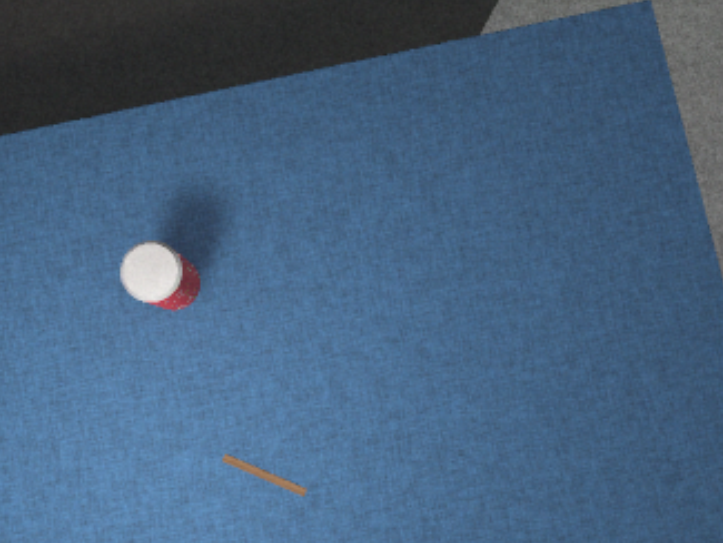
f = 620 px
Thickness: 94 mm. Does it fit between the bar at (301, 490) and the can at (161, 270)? Yes
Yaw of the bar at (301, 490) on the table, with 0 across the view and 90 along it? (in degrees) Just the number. 23
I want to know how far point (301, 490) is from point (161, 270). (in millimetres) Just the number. 317
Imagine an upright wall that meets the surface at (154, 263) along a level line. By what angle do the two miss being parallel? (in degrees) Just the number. 90
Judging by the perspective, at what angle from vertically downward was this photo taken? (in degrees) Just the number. 9
